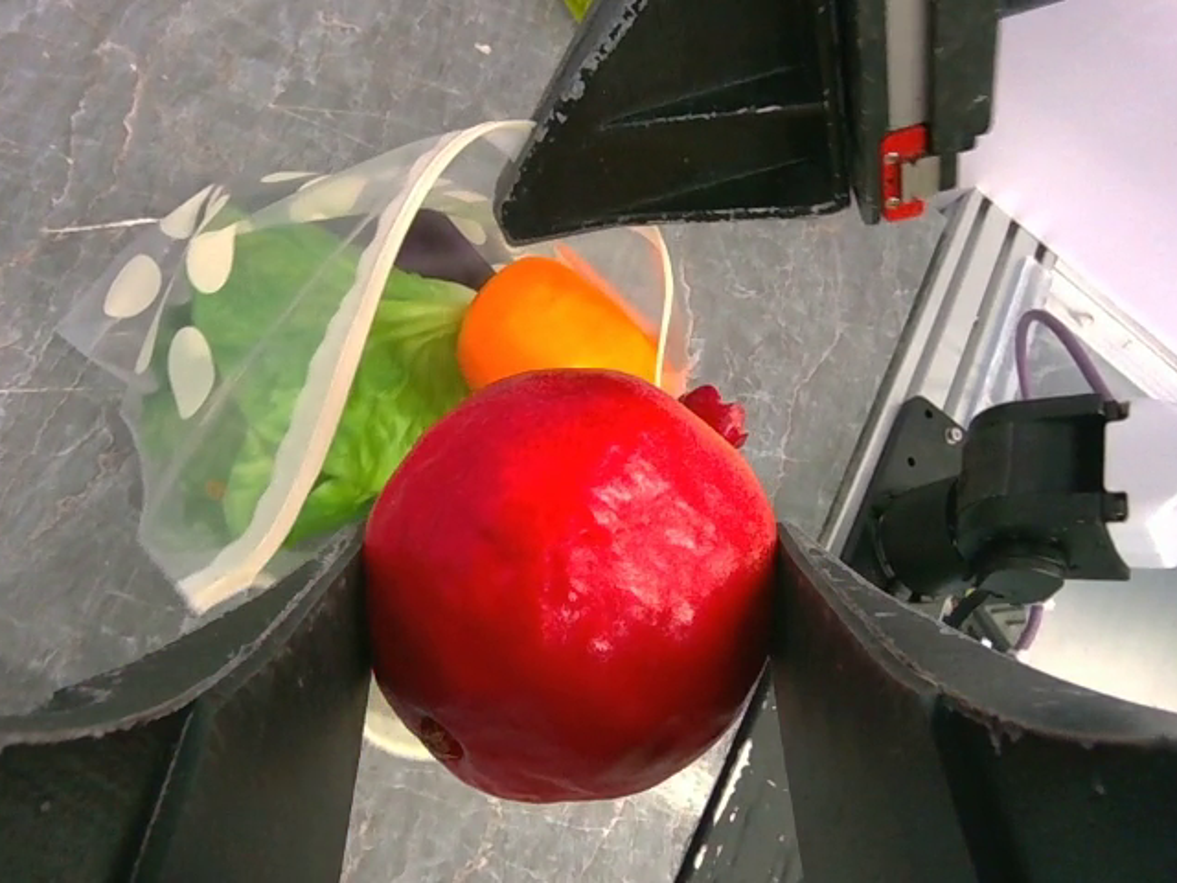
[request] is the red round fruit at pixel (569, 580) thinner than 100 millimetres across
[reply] Yep.
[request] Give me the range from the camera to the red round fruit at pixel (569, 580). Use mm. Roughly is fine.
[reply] 111 millimetres.
